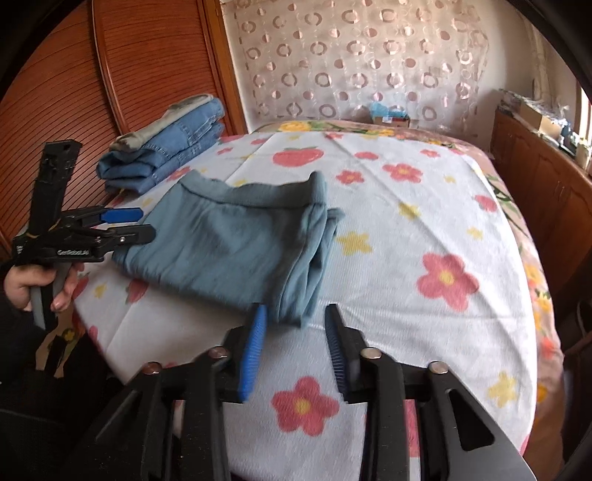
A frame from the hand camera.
### Tell me the distance from the camera to the spot at (352,330). (Unit: inches) Roughly is fine.
About 4 inches.

### Check whether the distance from the camera to the spot at (367,285) exceeds 4 inches. Yes or no?
Yes.

### I need to know which of the spot at (374,74) and the spot at (345,433) is farther from the camera.
The spot at (374,74).

### I need to know if the spot at (218,350) is closer than 3.8 inches to the camera. Yes or no?
Yes.

### Between the spot at (182,390) and the spot at (188,335), which is further from where the shot was taken?
The spot at (188,335).

### How far does the spot at (218,350) sit from the spot at (345,433)? (Unit: inches) Roughly is fine.
About 3 inches.

